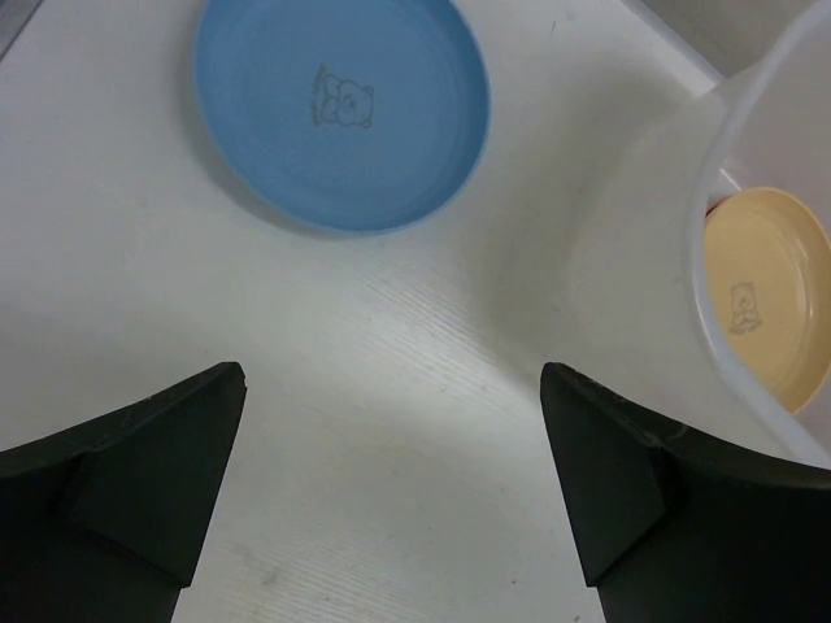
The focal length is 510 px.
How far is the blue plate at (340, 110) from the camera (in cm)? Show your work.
True size ≈ 19.1 cm
Edges: (204, 116), (487, 116)
Apparent size = 487 - 204 = 283 px
Distance = focal length * true size / apparent size = 510 * 19.1 / 283 = 34.4 cm
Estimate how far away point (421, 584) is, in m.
0.363
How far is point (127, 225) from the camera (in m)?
0.306
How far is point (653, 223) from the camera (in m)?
0.300
